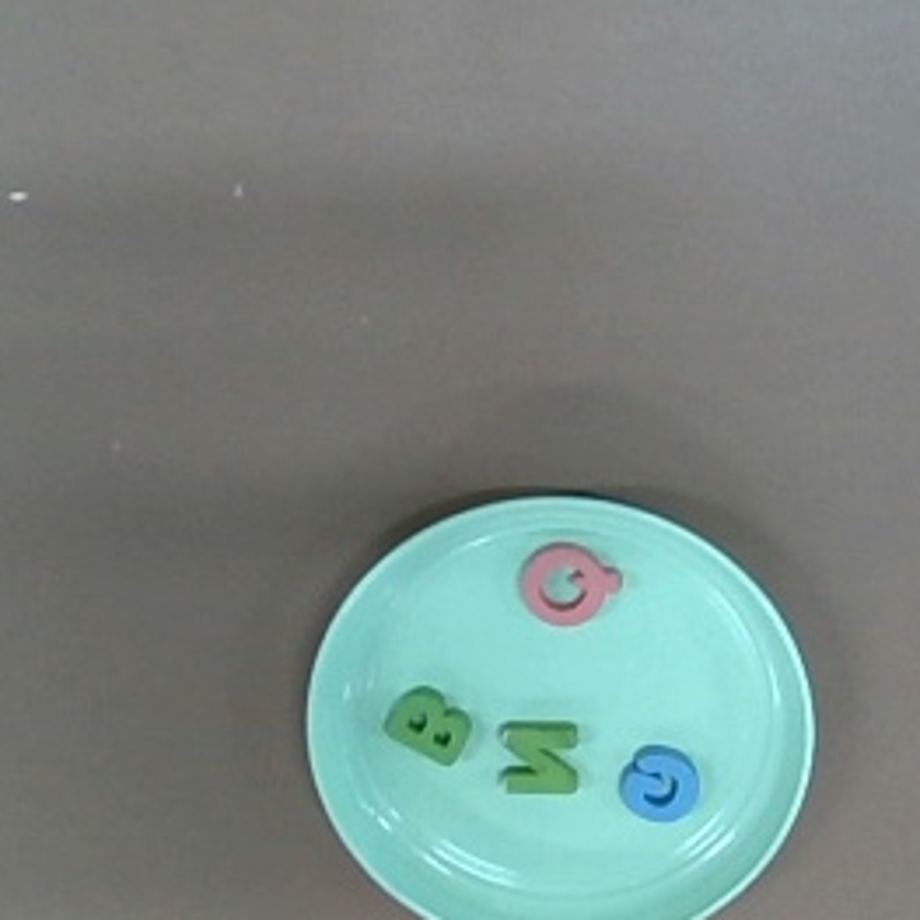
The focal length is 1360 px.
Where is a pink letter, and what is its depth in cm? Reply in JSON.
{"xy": [575, 585], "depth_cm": 53.1}
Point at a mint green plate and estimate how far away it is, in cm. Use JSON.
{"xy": [393, 645], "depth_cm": 54.0}
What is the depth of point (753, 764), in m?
0.55
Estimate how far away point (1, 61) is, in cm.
48.0
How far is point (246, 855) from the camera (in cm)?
57.7
